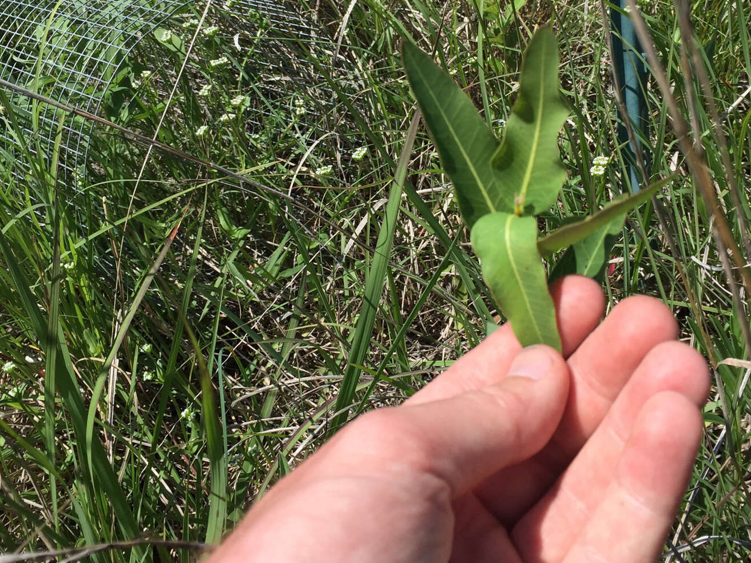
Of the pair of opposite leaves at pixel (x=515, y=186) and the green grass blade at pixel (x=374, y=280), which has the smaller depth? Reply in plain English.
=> Pretty sure it's the pair of opposite leaves.
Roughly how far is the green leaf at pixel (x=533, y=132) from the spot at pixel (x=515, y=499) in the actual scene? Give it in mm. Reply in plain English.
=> I'd say 139 mm.
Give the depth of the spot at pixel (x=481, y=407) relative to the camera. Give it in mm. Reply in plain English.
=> The depth is 390 mm.
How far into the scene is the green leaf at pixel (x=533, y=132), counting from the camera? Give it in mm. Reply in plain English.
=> Close to 377 mm.
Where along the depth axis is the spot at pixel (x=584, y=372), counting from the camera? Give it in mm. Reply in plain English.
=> 421 mm, roughly.
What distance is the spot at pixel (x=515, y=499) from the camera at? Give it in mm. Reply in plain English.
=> About 438 mm.
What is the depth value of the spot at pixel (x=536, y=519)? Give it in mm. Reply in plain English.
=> About 428 mm.
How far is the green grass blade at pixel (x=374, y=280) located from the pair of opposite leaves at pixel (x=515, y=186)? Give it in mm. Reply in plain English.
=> Looks like 101 mm.
